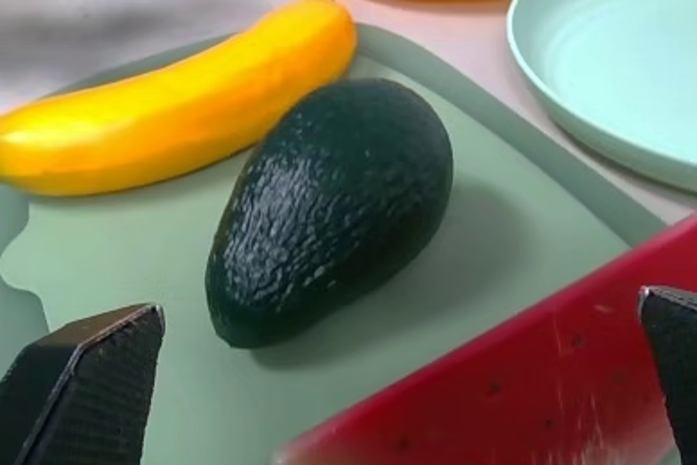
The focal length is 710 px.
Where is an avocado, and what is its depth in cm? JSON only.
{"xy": [329, 207], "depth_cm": 19.0}
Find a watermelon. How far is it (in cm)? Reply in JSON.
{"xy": [543, 419], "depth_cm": 14.0}
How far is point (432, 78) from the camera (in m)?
0.305
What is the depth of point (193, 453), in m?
0.189
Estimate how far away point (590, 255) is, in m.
0.227
